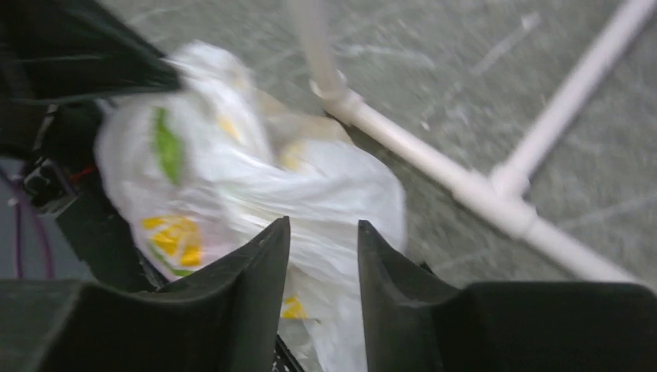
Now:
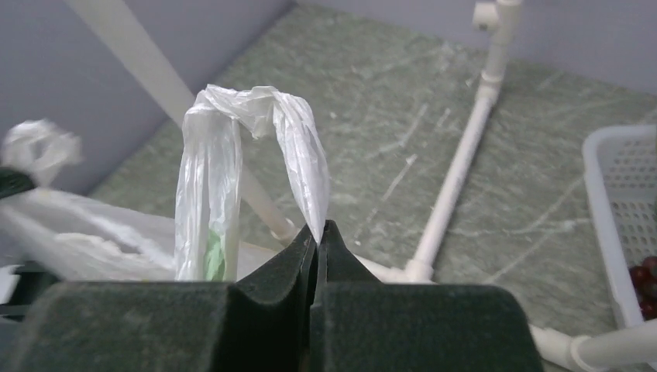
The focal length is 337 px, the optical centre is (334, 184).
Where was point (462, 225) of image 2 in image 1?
[580, 132]
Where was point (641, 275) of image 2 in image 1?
out of view
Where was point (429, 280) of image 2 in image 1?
[522, 199]
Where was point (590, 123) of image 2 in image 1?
out of view
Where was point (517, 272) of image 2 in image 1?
[642, 213]
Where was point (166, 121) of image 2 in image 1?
out of view
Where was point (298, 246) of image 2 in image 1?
on the gripper
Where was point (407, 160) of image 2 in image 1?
[524, 22]
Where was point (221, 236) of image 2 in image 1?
moved
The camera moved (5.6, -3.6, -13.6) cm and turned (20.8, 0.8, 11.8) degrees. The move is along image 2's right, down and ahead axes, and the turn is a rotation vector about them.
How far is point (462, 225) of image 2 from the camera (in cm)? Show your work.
Match in image 1: (580, 132)
Lens distortion: small
With the camera's turn undone = (580, 132) rotated by (-20.8, -0.8, -11.8) degrees = (566, 207)
Shift in x = 566 - 462 = 104 px
Pixels from centre = 566 - 334 = 232 px
Depth = (focal length · move right - pixels from centre · move ahead) / shift = (337 · 5.6 - 232 · (-13.6)) / 104 = (1887.2 - (-3155.2)) / 104 = 5042.4 / 104 = 48.5 cm
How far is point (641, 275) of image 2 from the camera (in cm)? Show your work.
Match in image 1: out of view, so can't triangulate
Depth by eye ≈ 35.3 cm
